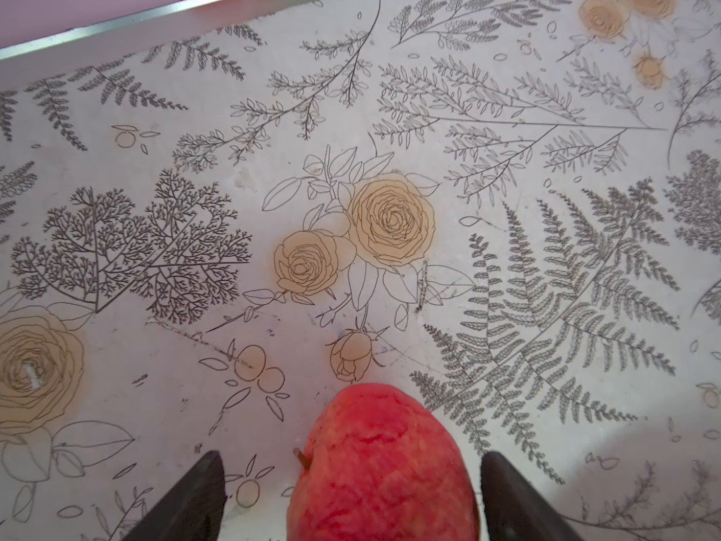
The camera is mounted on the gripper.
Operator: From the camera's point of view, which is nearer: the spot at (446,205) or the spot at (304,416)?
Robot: The spot at (304,416) is nearer the lens.
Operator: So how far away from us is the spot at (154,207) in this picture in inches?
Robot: Around 5.4 inches.
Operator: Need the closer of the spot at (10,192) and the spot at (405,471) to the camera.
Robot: It's the spot at (405,471).
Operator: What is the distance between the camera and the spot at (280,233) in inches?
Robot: Estimated at 5.6 inches.
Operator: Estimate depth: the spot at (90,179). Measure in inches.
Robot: It's about 5.4 inches away.
